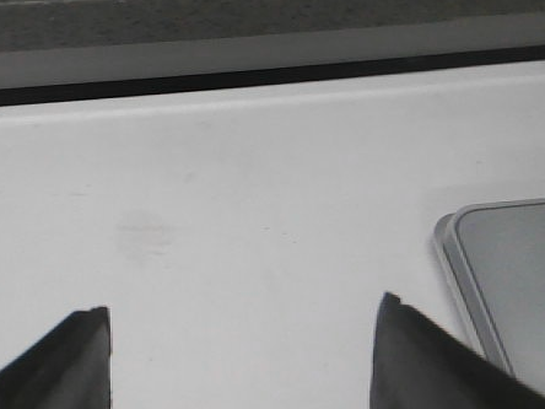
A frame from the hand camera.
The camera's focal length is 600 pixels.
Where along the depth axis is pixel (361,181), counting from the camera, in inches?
18 inches

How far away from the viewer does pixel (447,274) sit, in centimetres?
39 centimetres

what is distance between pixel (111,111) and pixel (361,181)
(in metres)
0.20 metres

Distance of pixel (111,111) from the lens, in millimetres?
463 millimetres

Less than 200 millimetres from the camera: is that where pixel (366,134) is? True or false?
False

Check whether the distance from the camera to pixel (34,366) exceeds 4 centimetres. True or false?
True

